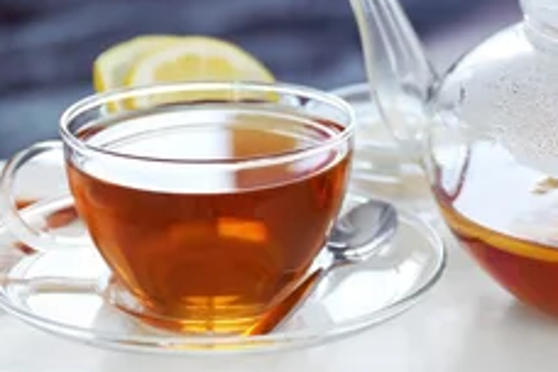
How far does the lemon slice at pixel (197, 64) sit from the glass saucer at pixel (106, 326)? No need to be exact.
approx. 16 centimeters

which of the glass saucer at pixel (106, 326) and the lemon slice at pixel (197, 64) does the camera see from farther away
the lemon slice

